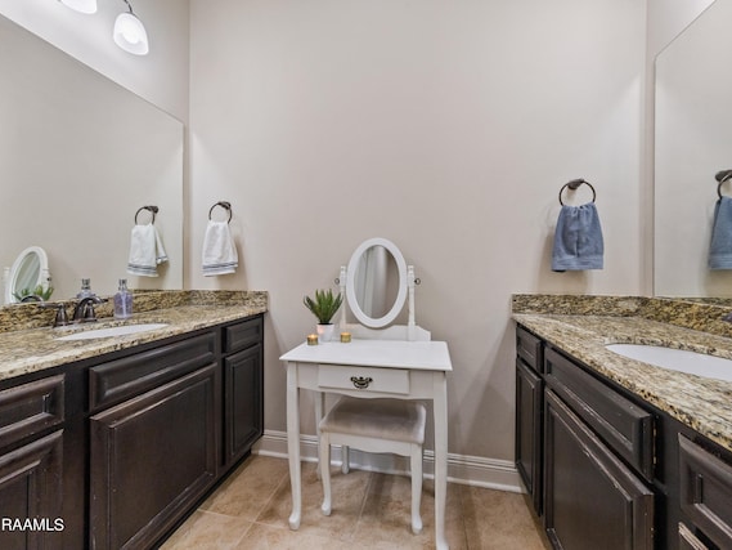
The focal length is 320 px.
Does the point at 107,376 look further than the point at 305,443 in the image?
No

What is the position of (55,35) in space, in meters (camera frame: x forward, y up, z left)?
(1.42, 1.10, 1.43)

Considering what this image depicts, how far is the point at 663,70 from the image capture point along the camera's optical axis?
4.97ft

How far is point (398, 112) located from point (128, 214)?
64.8 inches

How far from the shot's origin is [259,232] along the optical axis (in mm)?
2013

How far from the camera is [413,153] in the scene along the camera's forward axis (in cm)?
182

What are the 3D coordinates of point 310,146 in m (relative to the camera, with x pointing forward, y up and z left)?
(1.94, 0.80, 0.34)

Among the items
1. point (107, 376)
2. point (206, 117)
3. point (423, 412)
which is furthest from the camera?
point (206, 117)

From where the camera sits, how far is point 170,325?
4.56 feet

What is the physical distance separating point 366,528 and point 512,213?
1700 millimetres

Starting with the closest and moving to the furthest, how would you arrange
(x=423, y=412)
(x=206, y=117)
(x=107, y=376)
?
(x=107, y=376) < (x=423, y=412) < (x=206, y=117)

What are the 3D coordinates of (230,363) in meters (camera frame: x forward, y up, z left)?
(1.66, -0.47, 0.72)

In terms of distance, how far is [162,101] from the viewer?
1.96 m

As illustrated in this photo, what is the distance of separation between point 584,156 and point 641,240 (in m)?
0.52

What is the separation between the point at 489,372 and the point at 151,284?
2.04 metres

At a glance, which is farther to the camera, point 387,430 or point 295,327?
point 295,327

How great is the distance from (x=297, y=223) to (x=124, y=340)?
3.67 ft

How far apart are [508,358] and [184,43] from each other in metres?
2.84

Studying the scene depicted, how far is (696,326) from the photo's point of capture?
130cm

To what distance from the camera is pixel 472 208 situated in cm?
176

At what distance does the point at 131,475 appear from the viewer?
1104 mm

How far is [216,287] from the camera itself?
2092 millimetres

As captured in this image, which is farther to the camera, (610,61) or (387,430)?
(610,61)
